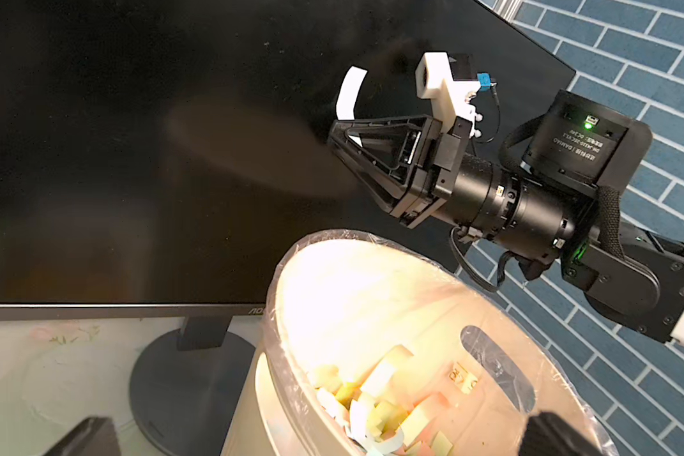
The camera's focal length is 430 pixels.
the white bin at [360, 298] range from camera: 17 in
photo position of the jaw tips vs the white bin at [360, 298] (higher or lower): lower
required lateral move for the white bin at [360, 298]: right
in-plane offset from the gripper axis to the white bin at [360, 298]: right: 2 in and down: 8 in
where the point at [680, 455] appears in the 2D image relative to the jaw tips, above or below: below
